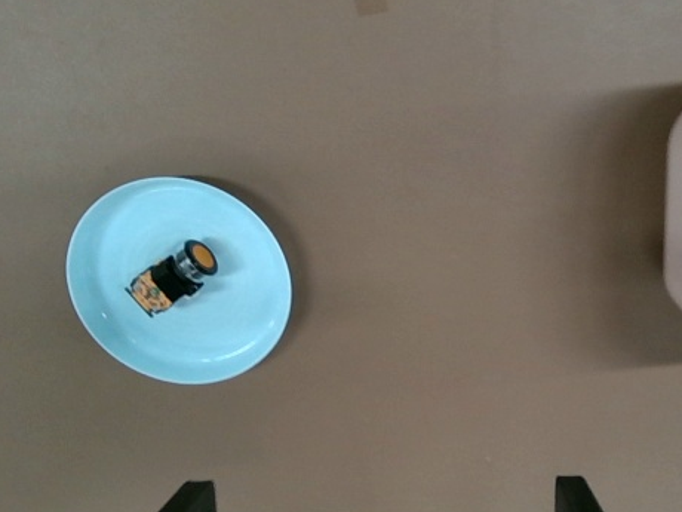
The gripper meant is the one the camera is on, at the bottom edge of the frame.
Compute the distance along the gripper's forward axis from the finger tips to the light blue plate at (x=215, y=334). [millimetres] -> Still 347 millimetres.
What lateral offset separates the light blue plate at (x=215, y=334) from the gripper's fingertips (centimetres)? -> 17.8 centimetres left, approximately.
